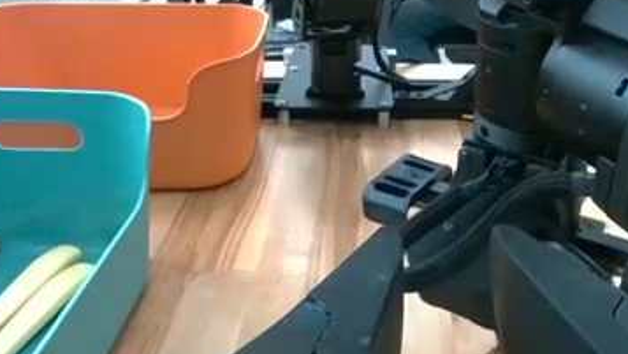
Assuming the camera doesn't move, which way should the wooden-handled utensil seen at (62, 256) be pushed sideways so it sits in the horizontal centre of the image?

right

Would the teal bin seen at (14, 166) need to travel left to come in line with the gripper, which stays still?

no

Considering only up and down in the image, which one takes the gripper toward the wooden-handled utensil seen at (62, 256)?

down

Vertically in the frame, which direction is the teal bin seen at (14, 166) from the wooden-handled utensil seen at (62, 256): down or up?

up

